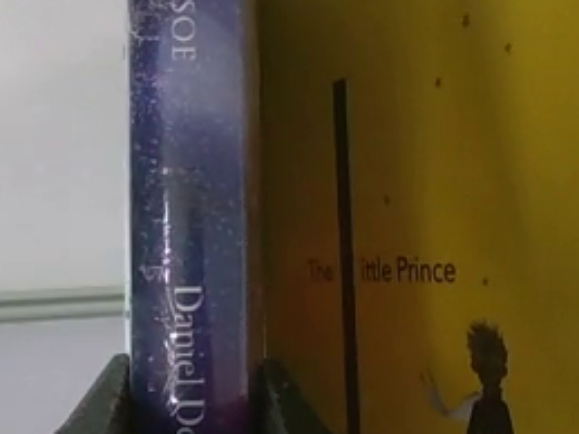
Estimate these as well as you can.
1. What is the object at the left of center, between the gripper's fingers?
It is a dark blue book seen from its spine.
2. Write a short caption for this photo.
Gripper at a book beside a yellow cover
3. Can you tell how far the yellow cover at x=504, y=204 is from the camera?
~16.6 cm
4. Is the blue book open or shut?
Shut
